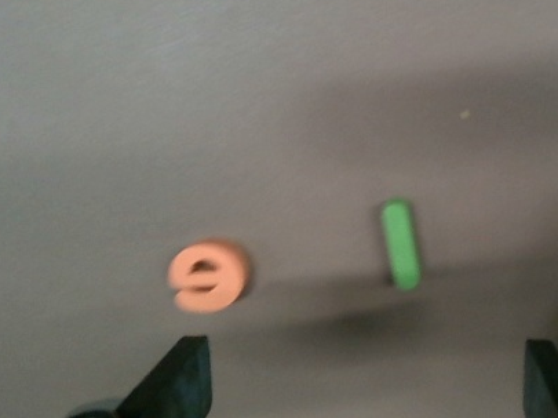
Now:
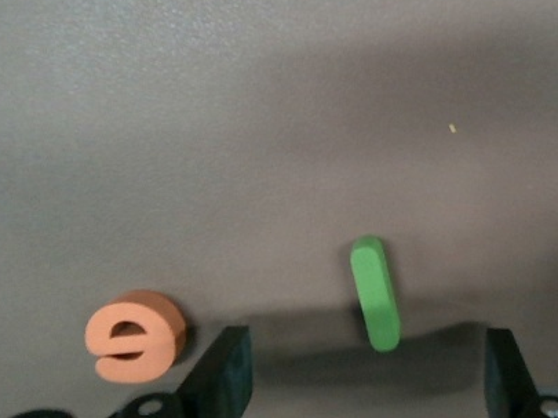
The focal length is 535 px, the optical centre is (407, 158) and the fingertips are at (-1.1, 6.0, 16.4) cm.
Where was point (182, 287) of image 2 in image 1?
[248, 235]
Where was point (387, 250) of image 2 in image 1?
[412, 210]
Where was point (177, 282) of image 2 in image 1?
[243, 231]
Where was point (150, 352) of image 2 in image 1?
[220, 287]
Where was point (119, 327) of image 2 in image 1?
[197, 266]
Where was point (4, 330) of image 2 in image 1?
[101, 269]
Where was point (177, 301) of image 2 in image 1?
[243, 245]
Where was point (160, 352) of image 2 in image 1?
[228, 287]
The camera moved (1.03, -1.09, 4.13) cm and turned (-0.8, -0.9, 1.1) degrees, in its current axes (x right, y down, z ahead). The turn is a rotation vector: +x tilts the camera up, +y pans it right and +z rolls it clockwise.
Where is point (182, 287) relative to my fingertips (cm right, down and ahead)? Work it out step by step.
In image 1: (248, 235)
Lens distortion: small
Corrected for the turn = (248, 235) rotated by (0.8, 0.9, -1.1) degrees = (259, 230)
Shift in x = 259 - 182 = 77 px
Pixels from centre = 259 - 407 = -148 px
Depth = (focal length * move right - pixels from centre * move ahead) / shift = (535 * 1.03 - (-148) * 4.13) / 77 = (551.05 - (-611.24)) / 77 = 1162.29 / 77 = 15.1 cm
Right of the camera = (x - centre x) * depth / focal length = (182 - 407) * 15.1 / 535 = -6.4 cm
Down from the camera = (y - centre y) * depth / focal length = (287 - 158) * 15.1 / 535 = 3.6 cm
Offset = (right, down, depth) - fingertips = (-6.4, 3.6, 15.1) - (-1.1, 6.0, 16.4) = (-5.3, -2.4, -1.3) cm
Is that point where the fingertips would close? no
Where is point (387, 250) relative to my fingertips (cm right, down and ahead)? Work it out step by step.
In image 1: (412, 210)
Lens distortion: small
Corrected for the turn = (412, 210) rotated by (0.8, 0.9, -1.1) degrees = (421, 202)
Shift in y = 202 - 250 = -48 px
Pixels from centre = 202 - 158 = 44 px
Depth = (focal length * move down - pixels from centre * move ahead) / shift = (535 * (-1.09) - 44 * 4.13) / (-48) = (-583.15 - 181.72) / (-48) = -764.87 / (-48) = 15.9 cm
Right of the camera = (x - centre x) * depth / focal length = (387 - 407) * 15.9 / 535 = -0.6 cm
Down from the camera = (y - centre y) * depth / focal length = (250 - 158) * 15.9 / 535 = 2.7 cm
Offset = (right, down, depth) - fingertips = (-0.6, 2.7, 15.9) - (-1.1, 6.0, 16.4) = (0.5, -3.3, -0.5) cm
Is that point where the fingertips would close? no
